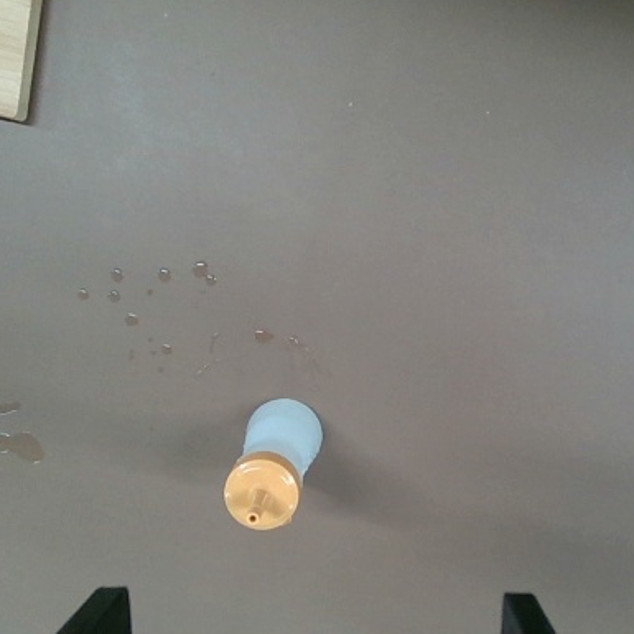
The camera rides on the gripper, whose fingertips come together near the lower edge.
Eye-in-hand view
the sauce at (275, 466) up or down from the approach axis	down
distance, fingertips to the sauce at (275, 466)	0.288m
